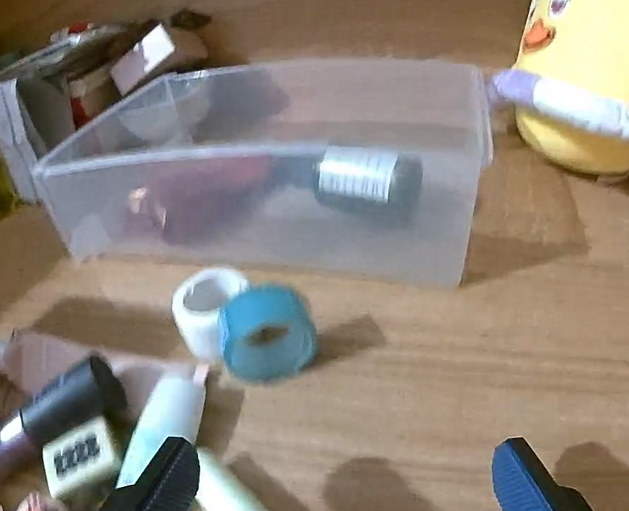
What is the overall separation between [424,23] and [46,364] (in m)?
0.400

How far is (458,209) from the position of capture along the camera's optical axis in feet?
0.589

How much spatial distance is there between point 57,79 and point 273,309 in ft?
1.160

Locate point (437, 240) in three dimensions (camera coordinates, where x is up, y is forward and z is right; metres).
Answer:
(0.008, 0.195, 0.056)

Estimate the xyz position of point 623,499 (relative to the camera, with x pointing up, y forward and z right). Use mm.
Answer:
(-84, 111, 113)

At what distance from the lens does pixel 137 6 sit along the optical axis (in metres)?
0.400

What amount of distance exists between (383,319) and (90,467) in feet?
0.468

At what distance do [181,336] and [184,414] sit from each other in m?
0.060

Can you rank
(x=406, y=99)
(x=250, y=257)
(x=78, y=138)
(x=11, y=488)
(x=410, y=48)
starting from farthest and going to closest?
(x=410, y=48)
(x=406, y=99)
(x=78, y=138)
(x=250, y=257)
(x=11, y=488)

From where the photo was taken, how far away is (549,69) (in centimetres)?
24.0

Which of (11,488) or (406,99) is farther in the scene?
(406,99)

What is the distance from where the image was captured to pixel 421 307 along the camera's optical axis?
0.202 metres

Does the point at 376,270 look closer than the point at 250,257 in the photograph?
Yes

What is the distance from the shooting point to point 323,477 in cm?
14.2

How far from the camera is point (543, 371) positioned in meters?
0.163

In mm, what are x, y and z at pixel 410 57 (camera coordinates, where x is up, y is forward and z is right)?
(195, 388, 88)

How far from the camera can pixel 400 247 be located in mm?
204

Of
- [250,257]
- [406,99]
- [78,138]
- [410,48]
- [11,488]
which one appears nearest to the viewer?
[11,488]

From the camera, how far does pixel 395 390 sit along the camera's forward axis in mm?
167

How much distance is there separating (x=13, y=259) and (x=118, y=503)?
1.056 feet

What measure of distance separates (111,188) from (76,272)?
82 millimetres

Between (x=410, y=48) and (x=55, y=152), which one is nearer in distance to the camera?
(x=55, y=152)

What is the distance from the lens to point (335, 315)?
0.675ft
